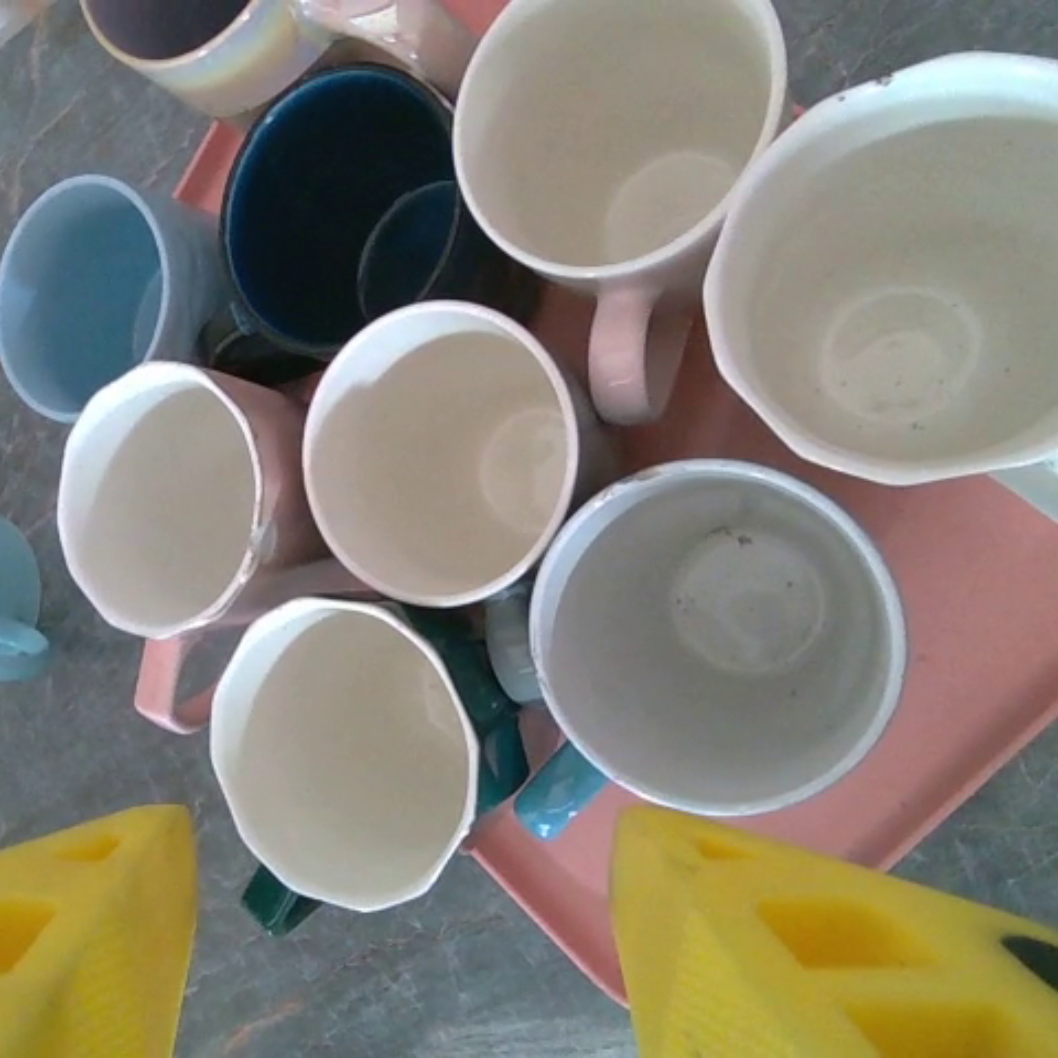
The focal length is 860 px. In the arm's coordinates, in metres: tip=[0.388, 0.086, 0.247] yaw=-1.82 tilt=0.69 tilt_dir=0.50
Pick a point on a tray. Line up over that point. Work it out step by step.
Tray: pixel (988, 662)
Where the gripper would land: (729, 643)
Error right in the picture ≈ 0.074 m
Error up in the picture ≈ -0.002 m
Picture right, in the arm's axes = (cos(yaw), sin(yaw)) = (cos(-1.82), sin(-1.82)) = (-0.247, -0.969)
Picture up, in the arm's axes = (-sin(yaw), cos(yaw)) = (0.969, -0.247)
Move = error right × picture right + error up × picture up = 0.074 × (-0.247, -0.969) + (-0.002) × (0.969, -0.247) = (-0.020, -0.071) m
Goal = tip + move = (0.388, 0.086) + (-0.020, -0.071) = (0.368, 0.015) m
Length of the move = √((-0.020)² + (-0.071)²) = 0.074 m
Lined up before moving (within 0.02 m)? 0.074 ≥ 0.02, so no
